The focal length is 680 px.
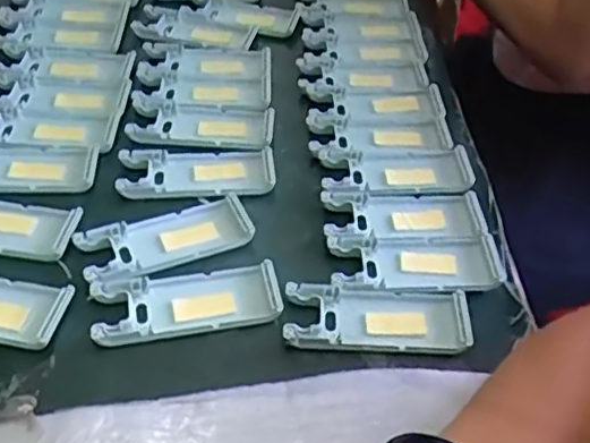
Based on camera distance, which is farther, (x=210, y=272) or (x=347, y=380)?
(x=210, y=272)

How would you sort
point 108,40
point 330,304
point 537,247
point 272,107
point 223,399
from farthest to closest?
point 537,247
point 108,40
point 272,107
point 330,304
point 223,399

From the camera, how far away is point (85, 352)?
14.62 inches

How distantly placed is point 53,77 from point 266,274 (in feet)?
0.859

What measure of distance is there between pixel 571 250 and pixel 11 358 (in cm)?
53.4

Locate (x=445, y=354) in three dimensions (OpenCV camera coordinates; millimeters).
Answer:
(84, 74, 379)

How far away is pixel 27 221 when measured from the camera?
0.433 meters

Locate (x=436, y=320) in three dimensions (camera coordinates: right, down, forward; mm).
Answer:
(82, 57, 393)

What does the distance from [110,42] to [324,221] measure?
266 mm

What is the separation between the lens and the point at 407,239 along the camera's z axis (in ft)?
1.430

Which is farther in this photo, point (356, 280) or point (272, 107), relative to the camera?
point (272, 107)

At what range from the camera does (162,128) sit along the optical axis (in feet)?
1.637

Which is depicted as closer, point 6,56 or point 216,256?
point 216,256

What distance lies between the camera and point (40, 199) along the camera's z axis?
1.464 feet

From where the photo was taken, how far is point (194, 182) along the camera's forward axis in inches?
18.42

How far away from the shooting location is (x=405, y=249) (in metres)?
0.432

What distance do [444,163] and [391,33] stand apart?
18.3cm

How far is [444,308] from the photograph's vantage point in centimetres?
39.8

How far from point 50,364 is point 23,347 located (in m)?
0.017

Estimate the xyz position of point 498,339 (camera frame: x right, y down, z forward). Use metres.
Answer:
(0.116, 0.067, 0.387)

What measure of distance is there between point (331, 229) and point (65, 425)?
7.52 inches

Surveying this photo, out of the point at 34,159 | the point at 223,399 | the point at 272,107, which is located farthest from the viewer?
the point at 272,107

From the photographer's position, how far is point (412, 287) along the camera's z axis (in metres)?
0.409
